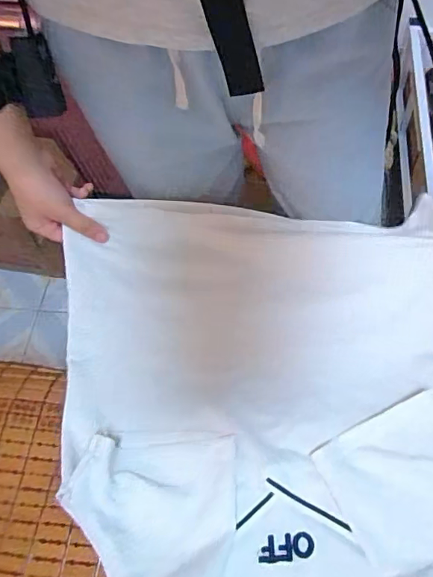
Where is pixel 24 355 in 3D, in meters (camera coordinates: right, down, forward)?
(-0.429, 0.149, 1.166)

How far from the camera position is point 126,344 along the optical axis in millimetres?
537

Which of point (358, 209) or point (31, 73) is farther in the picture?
point (358, 209)

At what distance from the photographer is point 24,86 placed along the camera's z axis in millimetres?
453

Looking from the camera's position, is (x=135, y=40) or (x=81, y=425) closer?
(x=135, y=40)

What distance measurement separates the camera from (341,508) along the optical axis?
0.45 metres

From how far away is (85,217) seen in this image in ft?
1.80

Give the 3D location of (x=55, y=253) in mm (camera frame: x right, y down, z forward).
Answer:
(-332, -78, 1061)

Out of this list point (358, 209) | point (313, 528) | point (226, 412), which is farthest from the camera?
point (358, 209)

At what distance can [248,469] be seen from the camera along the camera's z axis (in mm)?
474

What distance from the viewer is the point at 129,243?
559 millimetres

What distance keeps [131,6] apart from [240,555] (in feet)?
1.57

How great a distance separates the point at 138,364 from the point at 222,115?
0.28 m

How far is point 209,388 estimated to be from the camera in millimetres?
516

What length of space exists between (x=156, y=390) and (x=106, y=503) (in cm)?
11.3

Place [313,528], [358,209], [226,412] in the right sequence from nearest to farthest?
[313,528] → [226,412] → [358,209]

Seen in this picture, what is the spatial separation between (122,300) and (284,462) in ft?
0.81

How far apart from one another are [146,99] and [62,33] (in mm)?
87

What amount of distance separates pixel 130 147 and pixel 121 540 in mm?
384

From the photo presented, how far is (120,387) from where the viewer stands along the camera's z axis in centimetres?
52.2

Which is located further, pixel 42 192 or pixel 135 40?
pixel 42 192

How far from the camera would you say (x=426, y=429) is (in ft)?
1.49

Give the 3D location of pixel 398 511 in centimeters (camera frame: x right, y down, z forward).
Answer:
(17.2, 20.8, 43.2)
